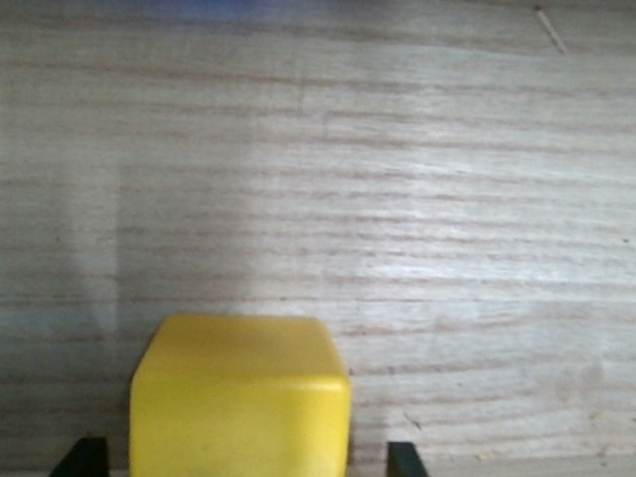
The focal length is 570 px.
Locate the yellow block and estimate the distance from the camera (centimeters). (235, 437), 12.6 centimetres
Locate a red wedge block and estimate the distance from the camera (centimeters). I don't see any red wedge block in this image.
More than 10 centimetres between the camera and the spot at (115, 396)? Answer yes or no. yes
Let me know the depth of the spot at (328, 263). It's about 17.1 centimetres away.
